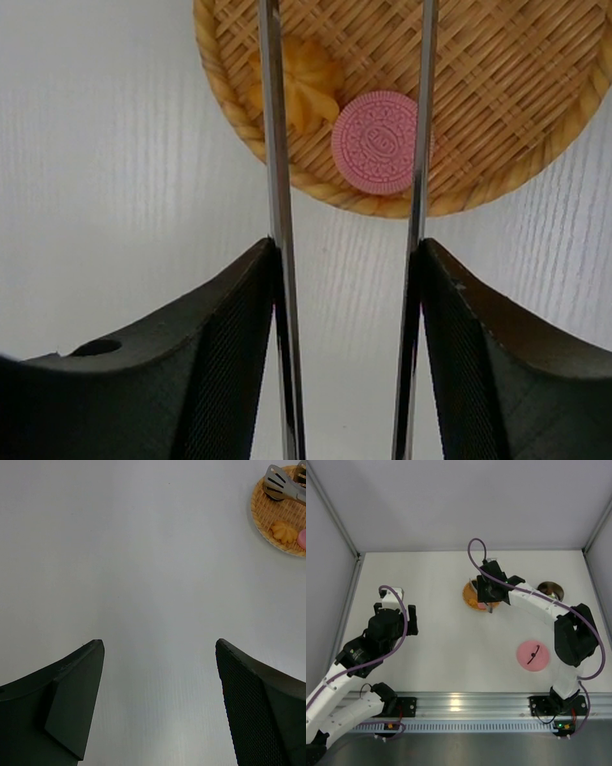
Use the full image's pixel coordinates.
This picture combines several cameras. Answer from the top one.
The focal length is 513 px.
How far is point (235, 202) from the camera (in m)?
0.254
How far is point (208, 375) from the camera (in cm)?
7.3
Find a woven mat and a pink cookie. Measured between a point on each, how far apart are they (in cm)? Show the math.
Woven mat: at (527, 14), depth ≈ 20.9 cm
Pink cookie: at (378, 140), depth ≈ 21.8 cm
Difference across the image ≈ 7.9 cm
Depth difference = 21.8 - 20.9 = 0.9 cm
Distance = √(difference across the image² + depth difference²) = √(7.9² + 0.9²) = 8.0 cm
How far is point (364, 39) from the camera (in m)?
0.224
